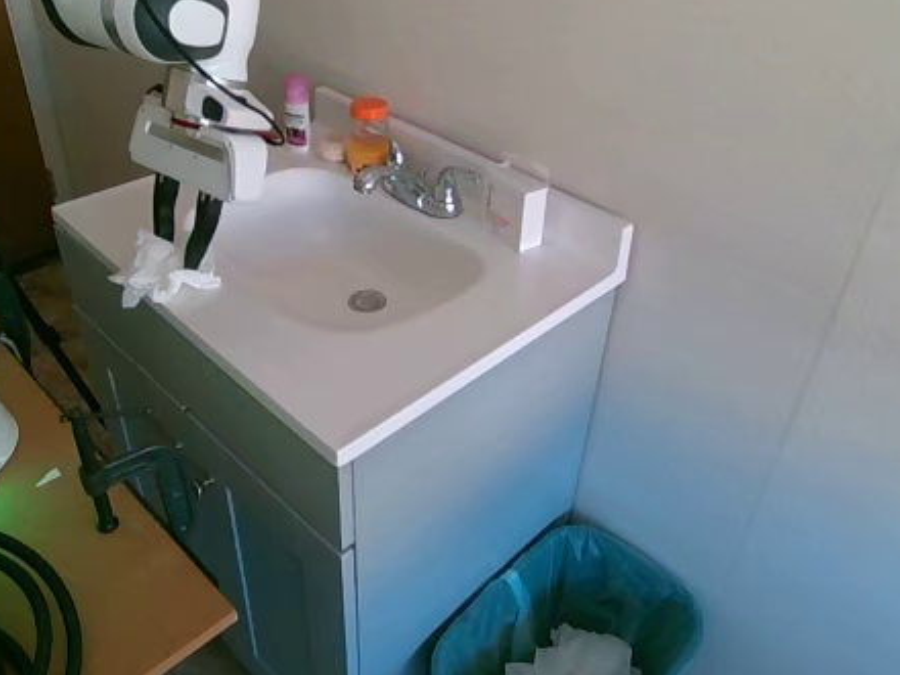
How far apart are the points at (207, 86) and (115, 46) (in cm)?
9.9
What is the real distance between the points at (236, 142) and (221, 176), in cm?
4.5
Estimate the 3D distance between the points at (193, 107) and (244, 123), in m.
0.060
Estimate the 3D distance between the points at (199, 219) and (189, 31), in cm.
21.2
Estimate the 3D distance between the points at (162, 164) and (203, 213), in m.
0.084
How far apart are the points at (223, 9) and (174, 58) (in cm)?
7.2
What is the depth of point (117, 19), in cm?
76.8
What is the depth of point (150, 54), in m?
0.783
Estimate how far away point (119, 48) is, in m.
0.801
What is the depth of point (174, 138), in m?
0.913
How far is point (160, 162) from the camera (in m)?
0.927
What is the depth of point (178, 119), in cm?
88.2
